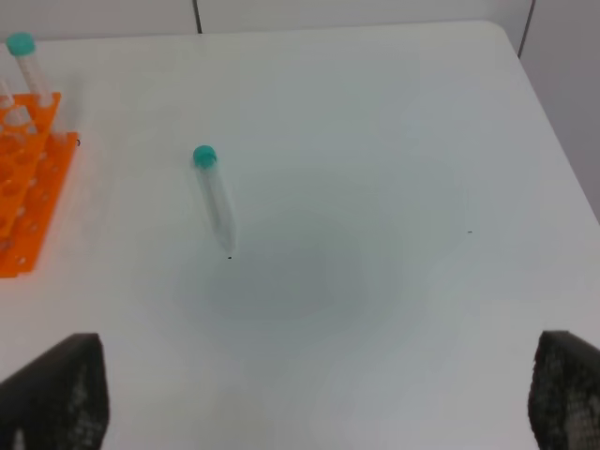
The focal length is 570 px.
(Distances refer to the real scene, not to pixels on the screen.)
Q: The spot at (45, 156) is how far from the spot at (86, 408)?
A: 44.8 centimetres
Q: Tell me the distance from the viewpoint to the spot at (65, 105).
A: 59.2 centimetres
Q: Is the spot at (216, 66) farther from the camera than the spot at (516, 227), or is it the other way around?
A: the spot at (216, 66)
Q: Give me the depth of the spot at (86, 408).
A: 11.0 centimetres
